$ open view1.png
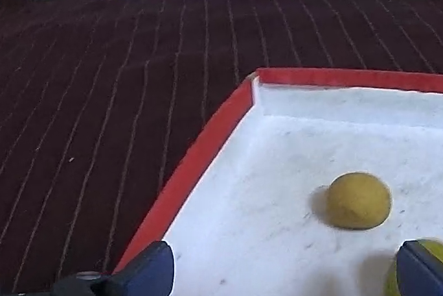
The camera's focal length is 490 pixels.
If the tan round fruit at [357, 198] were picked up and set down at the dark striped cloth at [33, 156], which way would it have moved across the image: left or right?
Left
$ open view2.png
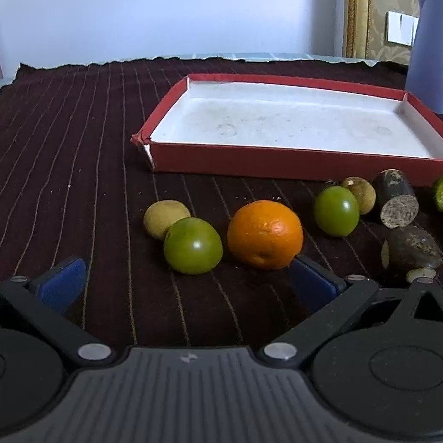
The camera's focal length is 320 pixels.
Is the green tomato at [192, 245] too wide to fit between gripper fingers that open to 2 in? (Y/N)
N
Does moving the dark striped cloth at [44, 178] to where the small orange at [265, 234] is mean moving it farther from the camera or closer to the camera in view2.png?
Closer
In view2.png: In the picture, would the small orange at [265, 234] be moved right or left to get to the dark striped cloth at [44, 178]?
Left
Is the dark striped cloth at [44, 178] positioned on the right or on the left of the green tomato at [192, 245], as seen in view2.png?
Left
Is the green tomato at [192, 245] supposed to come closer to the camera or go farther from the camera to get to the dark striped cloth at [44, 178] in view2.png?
Farther
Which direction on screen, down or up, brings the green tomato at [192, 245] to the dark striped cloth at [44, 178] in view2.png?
Up
